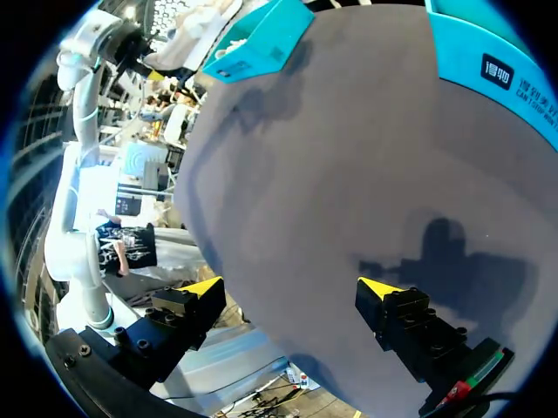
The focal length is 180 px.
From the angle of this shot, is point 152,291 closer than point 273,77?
No

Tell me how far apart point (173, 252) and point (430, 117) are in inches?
69.62

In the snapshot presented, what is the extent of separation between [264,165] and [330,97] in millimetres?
211

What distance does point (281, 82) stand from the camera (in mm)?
399

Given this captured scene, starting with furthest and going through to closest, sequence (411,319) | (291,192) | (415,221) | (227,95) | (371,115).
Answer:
(227,95) → (291,192) → (371,115) → (415,221) → (411,319)

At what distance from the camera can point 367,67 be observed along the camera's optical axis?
0.828 feet

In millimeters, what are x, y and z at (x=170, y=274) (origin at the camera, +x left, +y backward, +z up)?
(1851, -2253, -931)

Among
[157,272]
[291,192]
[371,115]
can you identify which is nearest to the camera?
[371,115]

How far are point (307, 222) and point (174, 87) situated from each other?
8.513ft

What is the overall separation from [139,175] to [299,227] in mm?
3430

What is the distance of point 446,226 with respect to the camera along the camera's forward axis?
18.1 cm

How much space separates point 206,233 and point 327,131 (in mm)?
488

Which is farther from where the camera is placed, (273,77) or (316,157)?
(273,77)

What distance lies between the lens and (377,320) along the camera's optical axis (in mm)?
79

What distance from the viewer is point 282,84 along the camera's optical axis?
39.3 centimetres

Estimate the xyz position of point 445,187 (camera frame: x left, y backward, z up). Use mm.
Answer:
(-211, -184, 36)

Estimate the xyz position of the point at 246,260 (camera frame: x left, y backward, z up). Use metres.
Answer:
(0.109, -0.423, -0.113)

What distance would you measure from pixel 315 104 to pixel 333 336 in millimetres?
451

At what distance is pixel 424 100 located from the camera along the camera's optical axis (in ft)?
0.636

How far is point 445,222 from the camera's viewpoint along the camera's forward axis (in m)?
0.183

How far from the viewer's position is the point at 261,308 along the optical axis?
1.249ft

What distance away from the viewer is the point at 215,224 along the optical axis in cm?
52.4

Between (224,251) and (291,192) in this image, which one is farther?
(224,251)
